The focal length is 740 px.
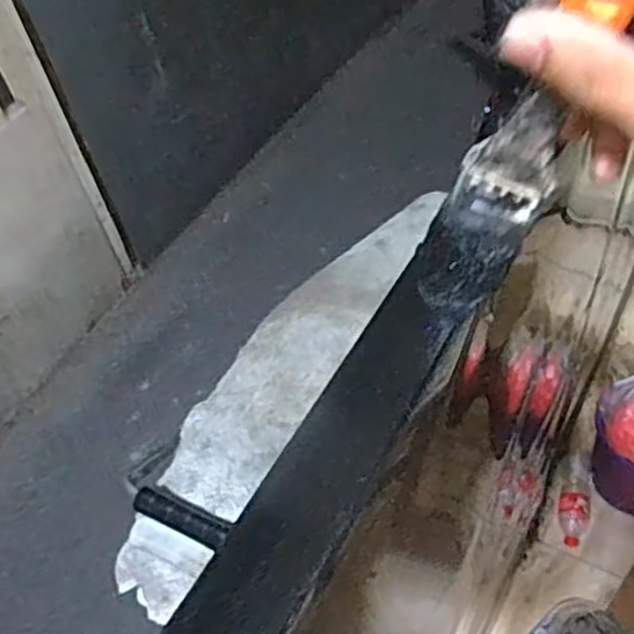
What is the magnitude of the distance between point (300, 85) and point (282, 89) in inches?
2.63

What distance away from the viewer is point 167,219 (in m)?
2.307

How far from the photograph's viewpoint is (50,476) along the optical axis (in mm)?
2107

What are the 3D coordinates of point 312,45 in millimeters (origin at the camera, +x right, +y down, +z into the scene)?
(5, -891, 2463)

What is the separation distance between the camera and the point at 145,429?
2.206 meters

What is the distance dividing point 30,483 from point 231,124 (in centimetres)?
118.2

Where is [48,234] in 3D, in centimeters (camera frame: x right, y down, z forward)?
(-64.5, -20.5, 196.3)

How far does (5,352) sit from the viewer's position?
196.6 centimetres

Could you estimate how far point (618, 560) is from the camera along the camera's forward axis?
149.4cm

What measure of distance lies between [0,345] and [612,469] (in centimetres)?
149.0

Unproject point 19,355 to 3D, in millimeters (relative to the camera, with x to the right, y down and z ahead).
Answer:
(-727, 96, 2003)

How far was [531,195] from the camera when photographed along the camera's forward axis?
0.275m

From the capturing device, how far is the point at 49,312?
205.9cm

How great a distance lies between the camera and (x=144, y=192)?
2.225 metres

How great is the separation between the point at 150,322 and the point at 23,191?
0.539 m

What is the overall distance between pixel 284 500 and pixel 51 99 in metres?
1.705

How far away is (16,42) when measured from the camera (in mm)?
1677

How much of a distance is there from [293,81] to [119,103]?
0.596 meters
